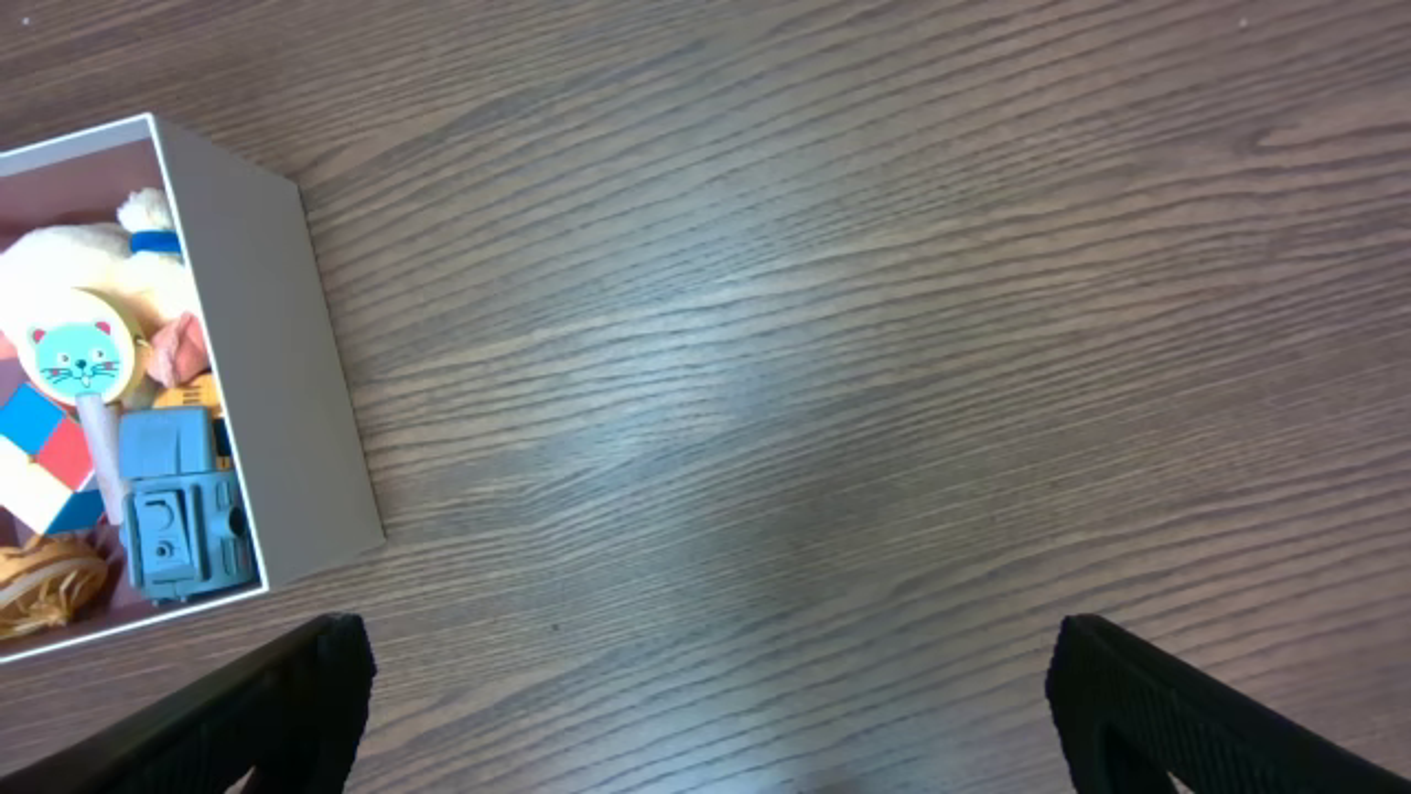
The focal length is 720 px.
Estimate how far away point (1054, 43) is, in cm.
34.6
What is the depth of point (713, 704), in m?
0.352
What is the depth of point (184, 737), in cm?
6.4
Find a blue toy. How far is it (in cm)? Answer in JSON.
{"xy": [184, 528], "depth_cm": 29.2}
